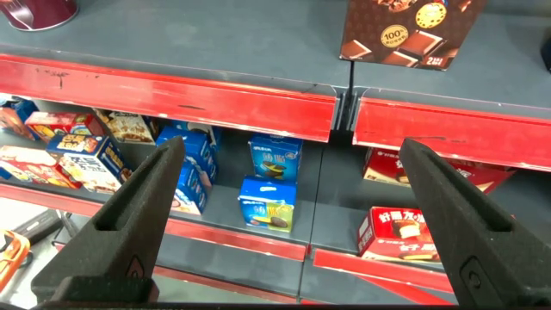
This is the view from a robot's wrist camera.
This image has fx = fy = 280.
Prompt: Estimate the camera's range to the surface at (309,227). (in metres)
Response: 0.588

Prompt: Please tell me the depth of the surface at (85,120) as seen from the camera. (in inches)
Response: 24.2

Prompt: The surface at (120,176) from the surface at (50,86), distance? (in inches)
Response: 14.0

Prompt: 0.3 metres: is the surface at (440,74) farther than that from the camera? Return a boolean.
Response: False

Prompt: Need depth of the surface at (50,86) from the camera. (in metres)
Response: 0.275

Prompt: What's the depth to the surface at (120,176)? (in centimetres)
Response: 59.5

